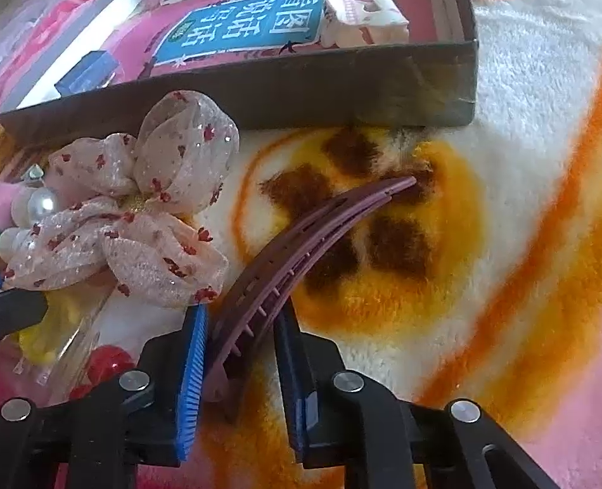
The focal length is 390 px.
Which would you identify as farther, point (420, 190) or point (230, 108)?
point (230, 108)

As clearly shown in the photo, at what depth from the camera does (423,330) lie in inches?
4.58

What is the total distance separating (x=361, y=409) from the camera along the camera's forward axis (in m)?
0.07

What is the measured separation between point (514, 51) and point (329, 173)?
4.74 inches

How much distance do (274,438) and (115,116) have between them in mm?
171

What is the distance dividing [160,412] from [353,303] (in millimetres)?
73

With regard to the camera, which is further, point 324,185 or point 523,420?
point 324,185

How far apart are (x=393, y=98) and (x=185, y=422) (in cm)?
13.0

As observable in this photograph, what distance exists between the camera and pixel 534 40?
15.7 cm

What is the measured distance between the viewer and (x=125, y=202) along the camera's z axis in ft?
0.46

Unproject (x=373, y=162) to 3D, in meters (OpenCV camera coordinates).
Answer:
(0.028, -0.031, 0.146)

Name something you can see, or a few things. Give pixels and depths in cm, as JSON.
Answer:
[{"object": "curved maroon comb clip", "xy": [325, 224], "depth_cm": 11.6}]

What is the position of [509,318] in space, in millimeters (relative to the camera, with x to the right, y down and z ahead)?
(66, 24, 108)

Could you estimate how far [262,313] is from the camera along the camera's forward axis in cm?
10.7

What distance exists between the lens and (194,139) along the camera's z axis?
0.13 m

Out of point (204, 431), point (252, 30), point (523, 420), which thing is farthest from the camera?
point (252, 30)

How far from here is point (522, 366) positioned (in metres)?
0.10

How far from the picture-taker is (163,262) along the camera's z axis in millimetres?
115
